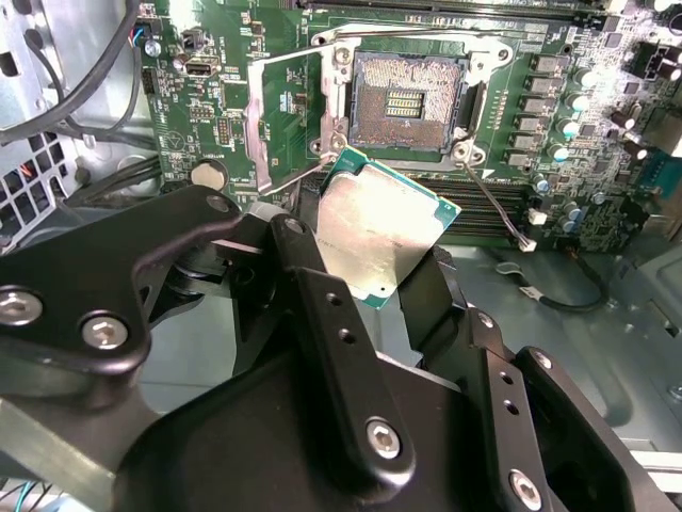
From the camera's viewpoint, the closer of the cpu cover located at (279, 118) and point (391, 408) is point (391, 408).
Measured from the camera, the farther of point (619, 41) and point (596, 166) is point (596, 166).
Relative to the camera, point (126, 159) sits at a depth of 27.3 centimeters.
In the depth comparison of point (150, 84) and point (72, 98), the closer one is point (72, 98).
